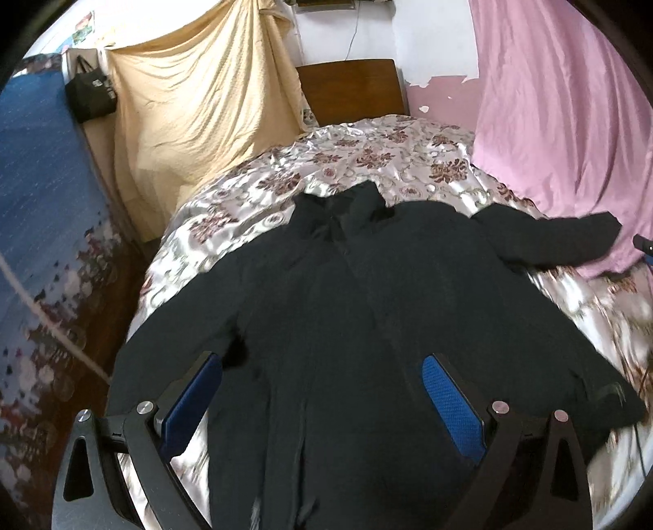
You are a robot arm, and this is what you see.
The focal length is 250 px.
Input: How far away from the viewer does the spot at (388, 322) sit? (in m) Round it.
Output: Around 0.33 m.
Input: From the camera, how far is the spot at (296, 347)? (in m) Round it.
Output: Around 0.32 m.
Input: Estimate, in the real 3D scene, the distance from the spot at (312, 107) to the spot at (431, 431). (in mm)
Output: Around 1746 mm.
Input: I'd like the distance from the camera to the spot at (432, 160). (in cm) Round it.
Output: Around 78 cm.
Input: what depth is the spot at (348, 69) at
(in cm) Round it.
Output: Around 122 cm.
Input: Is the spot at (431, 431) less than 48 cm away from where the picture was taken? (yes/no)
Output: Yes.
